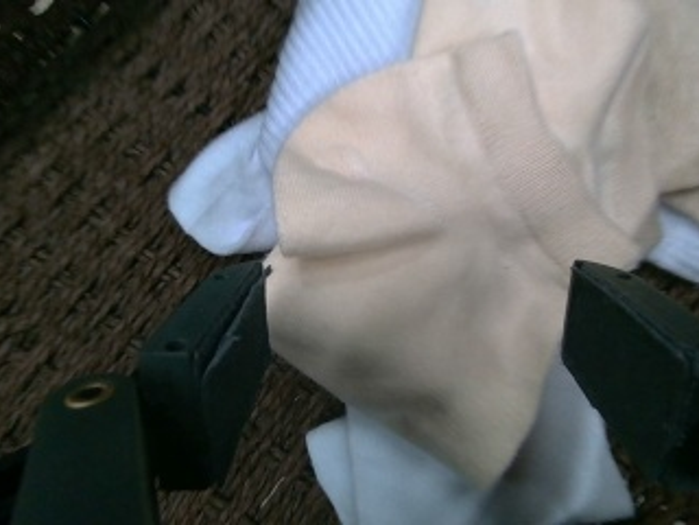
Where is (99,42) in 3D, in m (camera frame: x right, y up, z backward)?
(-0.090, 0.079, -0.174)

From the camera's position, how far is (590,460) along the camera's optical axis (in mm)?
137

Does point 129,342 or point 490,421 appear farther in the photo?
point 129,342

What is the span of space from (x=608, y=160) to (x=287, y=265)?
0.10 meters

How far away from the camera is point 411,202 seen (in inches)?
4.90

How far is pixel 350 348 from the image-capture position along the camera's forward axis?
0.399 ft

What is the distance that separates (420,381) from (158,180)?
0.11 m

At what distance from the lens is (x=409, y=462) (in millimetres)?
142

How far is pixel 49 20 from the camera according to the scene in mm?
168

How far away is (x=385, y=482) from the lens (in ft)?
0.47

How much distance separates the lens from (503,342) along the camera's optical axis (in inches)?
5.00

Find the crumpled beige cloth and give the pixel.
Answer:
(475, 219)

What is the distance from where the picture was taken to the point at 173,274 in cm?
16.6

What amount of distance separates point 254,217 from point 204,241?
18mm

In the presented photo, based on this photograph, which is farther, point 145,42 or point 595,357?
point 145,42

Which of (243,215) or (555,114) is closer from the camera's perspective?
(555,114)

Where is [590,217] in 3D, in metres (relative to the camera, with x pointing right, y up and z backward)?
(0.065, 0.012, -0.125)
